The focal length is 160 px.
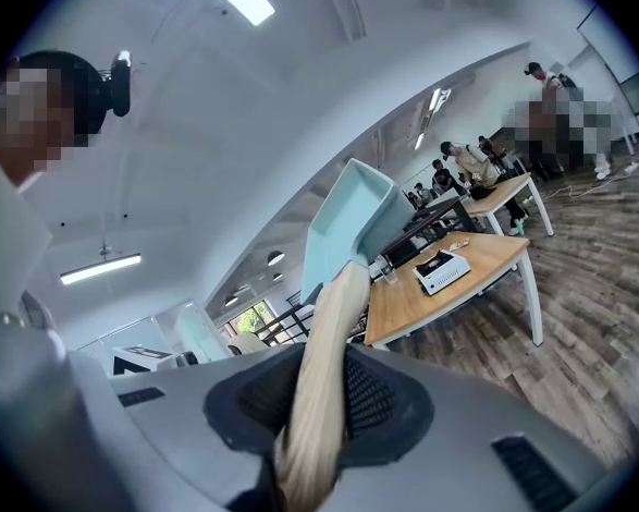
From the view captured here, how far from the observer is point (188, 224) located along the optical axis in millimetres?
2712

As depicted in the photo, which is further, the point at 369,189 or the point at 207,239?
the point at 207,239

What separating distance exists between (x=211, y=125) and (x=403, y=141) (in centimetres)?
603.4

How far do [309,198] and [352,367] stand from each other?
5.569m

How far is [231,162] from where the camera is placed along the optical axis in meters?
2.147

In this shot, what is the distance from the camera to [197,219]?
103.06 inches

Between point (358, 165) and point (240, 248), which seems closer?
point (358, 165)

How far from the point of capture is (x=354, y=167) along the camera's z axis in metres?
0.226

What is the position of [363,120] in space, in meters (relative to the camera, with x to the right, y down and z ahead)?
(0.466, -1.490, 1.477)

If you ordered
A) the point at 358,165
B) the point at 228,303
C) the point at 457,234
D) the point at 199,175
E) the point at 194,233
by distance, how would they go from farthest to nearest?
the point at 228,303, the point at 194,233, the point at 199,175, the point at 457,234, the point at 358,165

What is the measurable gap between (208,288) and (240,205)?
1.795 meters

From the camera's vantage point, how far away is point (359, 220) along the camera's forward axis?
0.688 ft

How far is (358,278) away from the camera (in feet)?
0.366

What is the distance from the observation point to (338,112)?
156.9cm

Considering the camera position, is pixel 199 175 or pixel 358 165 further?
pixel 199 175

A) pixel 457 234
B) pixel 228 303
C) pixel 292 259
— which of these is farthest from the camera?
pixel 292 259

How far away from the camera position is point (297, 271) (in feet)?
22.601

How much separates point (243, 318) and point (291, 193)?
584.5 cm

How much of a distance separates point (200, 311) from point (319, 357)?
394.7cm

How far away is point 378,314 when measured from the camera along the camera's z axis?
1004mm

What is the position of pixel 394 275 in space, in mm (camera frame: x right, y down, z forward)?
(628, 159, 1295)

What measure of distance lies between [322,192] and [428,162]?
418.4cm

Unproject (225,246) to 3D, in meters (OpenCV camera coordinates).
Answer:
(-1.526, -0.154, 2.487)
